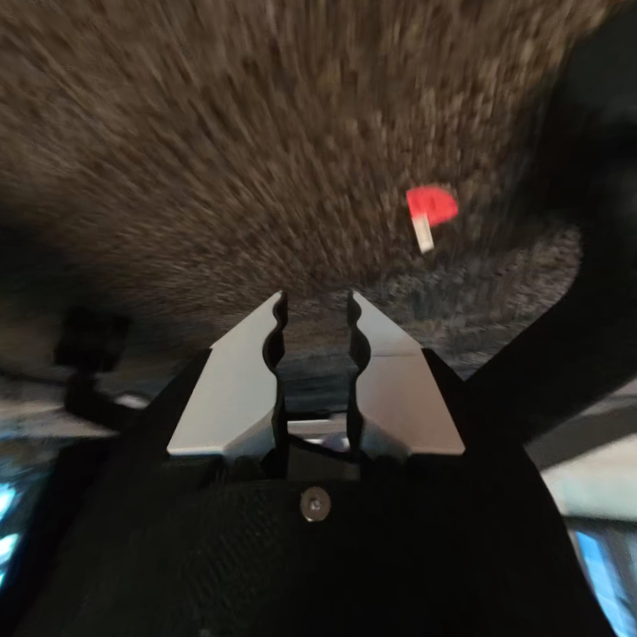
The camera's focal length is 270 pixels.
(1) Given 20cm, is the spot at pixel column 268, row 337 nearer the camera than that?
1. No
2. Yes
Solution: 2
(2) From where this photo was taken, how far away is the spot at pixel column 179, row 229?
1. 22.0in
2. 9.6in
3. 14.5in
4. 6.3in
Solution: 4
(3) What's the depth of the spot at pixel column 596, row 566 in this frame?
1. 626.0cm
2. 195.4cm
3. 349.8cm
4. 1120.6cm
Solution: 2
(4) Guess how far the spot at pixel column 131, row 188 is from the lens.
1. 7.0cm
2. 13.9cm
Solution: 2
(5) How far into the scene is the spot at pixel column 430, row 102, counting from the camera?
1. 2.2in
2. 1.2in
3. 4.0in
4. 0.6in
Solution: 3
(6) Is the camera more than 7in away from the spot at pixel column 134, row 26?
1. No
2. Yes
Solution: 1
